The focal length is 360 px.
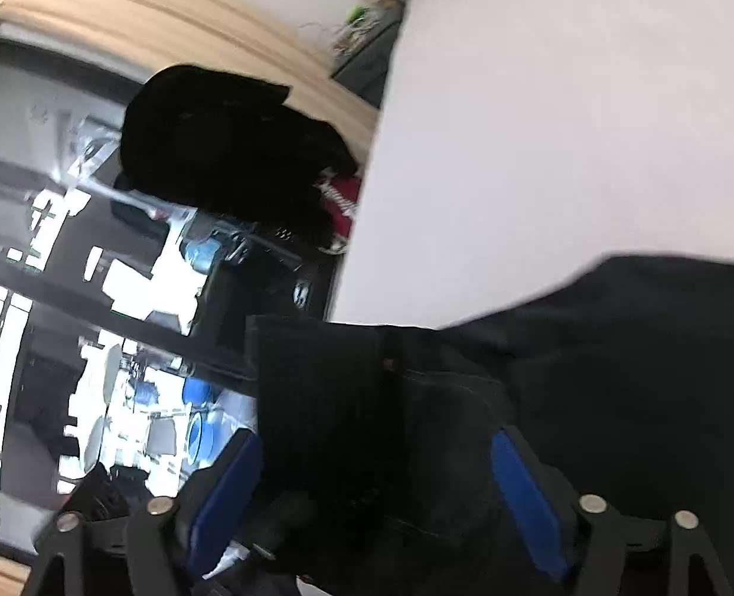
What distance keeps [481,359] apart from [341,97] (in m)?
1.510

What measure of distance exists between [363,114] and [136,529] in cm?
163.6

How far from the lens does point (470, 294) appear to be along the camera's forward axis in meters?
0.254

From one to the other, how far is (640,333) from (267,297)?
1.372 m

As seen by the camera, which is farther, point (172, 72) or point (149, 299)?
point (149, 299)

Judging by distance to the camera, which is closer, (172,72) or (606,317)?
(606,317)

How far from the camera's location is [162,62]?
94.1 centimetres

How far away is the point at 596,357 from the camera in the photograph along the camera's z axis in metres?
0.144

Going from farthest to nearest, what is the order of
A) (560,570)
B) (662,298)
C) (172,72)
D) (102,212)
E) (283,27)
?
(102,212) > (283,27) > (172,72) > (662,298) > (560,570)

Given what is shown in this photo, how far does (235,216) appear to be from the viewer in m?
1.101

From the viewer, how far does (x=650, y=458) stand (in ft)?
0.342

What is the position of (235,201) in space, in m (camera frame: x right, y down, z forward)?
(-0.411, -0.309, 1.068)

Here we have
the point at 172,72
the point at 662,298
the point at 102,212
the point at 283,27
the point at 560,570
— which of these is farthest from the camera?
the point at 102,212

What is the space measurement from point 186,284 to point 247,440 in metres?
2.380

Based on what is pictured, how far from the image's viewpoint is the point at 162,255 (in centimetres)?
210.2

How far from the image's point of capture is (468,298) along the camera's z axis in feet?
0.830

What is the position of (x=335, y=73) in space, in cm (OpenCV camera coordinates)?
(-13.7, -96.8, 134.1)

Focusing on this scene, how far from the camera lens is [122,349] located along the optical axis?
1784 millimetres

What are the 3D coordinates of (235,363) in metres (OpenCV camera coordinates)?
(-0.430, 0.207, 1.118)

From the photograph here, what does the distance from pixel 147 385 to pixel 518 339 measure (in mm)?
2306

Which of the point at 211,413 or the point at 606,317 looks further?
the point at 211,413

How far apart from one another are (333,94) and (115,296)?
1.826m

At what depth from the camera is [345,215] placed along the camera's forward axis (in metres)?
1.228
